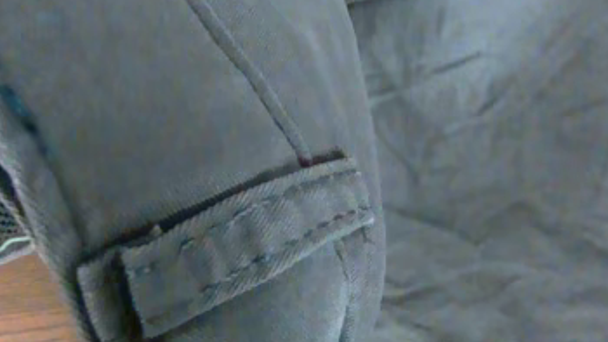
please estimate depth for the spot at pixel (23, 263)
Roughly is fine. 11 inches
If I drew a straight line from the spot at pixel (508, 11) to the spot at pixel (23, 263), how long would it be? Roughly is fine. 12 inches
Estimate the distance between the camera and the spot at pixel (508, 11). Roughly is fine. 13 inches
